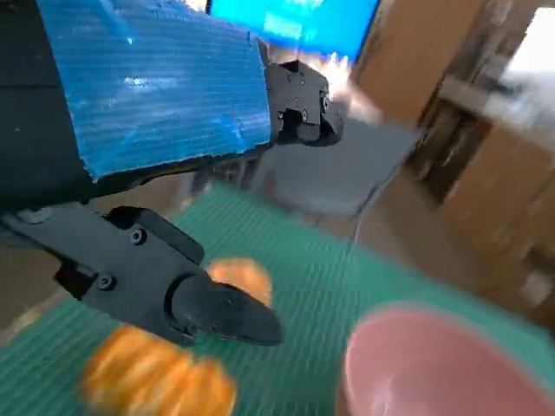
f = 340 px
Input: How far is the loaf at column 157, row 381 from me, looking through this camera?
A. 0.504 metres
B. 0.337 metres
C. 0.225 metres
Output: C
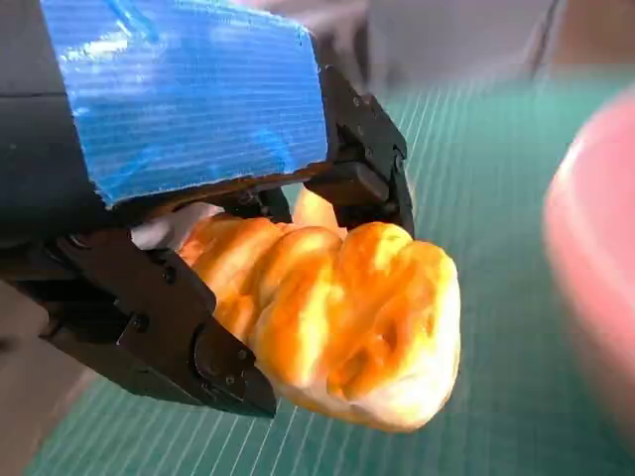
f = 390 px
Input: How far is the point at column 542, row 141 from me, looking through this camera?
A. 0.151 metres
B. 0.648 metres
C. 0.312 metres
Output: C
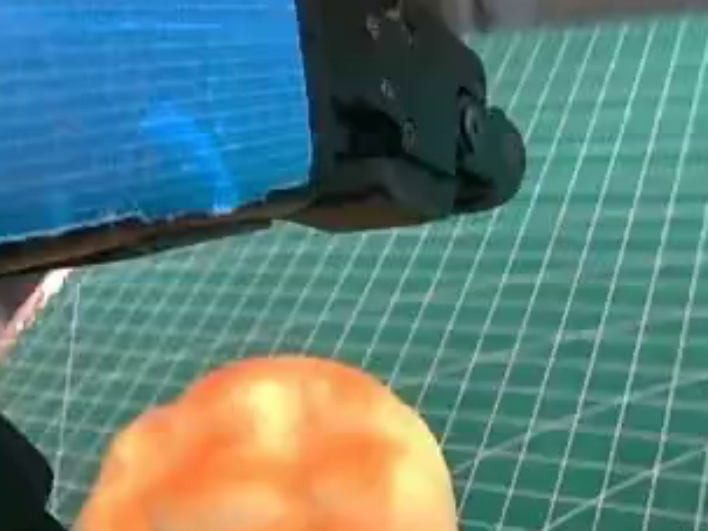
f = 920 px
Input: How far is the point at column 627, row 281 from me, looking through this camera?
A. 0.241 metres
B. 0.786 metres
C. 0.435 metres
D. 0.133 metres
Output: A
